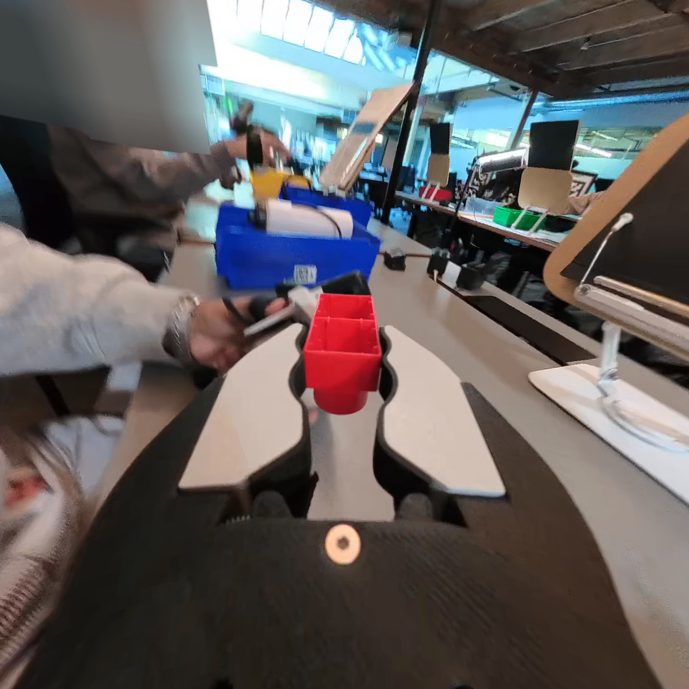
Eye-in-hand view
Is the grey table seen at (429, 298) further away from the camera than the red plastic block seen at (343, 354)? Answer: Yes.
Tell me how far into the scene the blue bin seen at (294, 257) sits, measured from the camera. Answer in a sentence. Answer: The camera's distance to the blue bin seen at (294, 257) comes out to 50.0 cm.
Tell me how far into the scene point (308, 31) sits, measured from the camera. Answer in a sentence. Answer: The distance from the camera to point (308, 31) is 494.7 cm.
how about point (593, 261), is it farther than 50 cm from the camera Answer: No.
